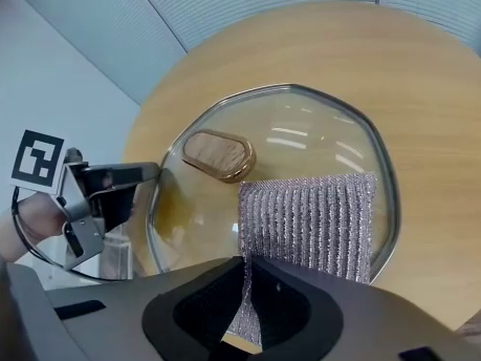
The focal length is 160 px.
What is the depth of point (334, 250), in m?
0.091
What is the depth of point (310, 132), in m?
0.166
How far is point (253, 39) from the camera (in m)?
0.338
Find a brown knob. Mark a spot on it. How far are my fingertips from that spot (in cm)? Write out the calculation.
Where the fingertips would meet: pixel (236, 257), depth ≈ 10.7 cm
Brown knob: pixel (218, 153), depth ≈ 11.1 cm
Forward = object depth − fingertip depth = 11.1 − 10.7 = 0.4 cm
Right of the fingertips ≈ -1.3 cm
Down from the fingertips ≈ -7.4 cm
Straight-line distance = √(forward² + right² + down²) = √(0.4² + (-1.3)² + (-7.4)²) = 7.5 cm
